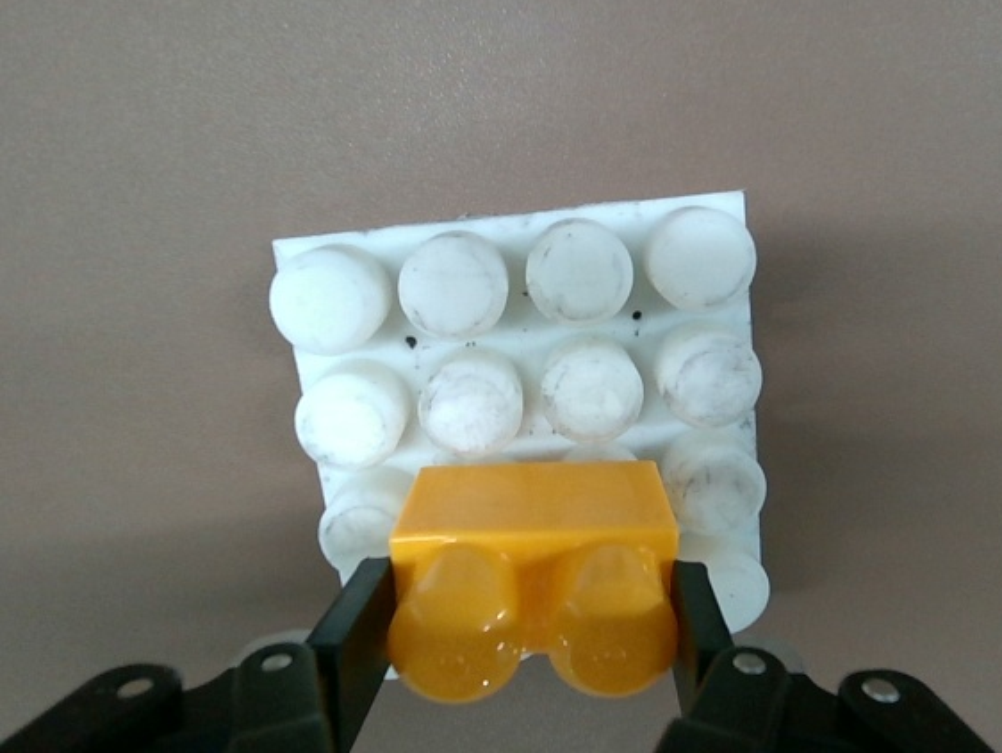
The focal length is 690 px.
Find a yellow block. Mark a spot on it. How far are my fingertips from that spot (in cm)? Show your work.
Where the fingertips would meet: at (532, 593), depth ≈ 16.4 cm
Yellow block: at (517, 557), depth ≈ 14.6 cm
Ahead = object depth - fingertip depth = 14.6 - 16.4 = -1.8 cm
Right of the fingertips ≈ -0.2 cm
Down from the fingertips ≈ -1.5 cm
Total distance = √(ahead² + right² + down²) = √((-1.8)² + (-0.2)² + (-1.5)²) = 2.4 cm
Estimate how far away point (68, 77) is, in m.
0.17
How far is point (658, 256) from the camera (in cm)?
17.8
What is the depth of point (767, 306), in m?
0.20
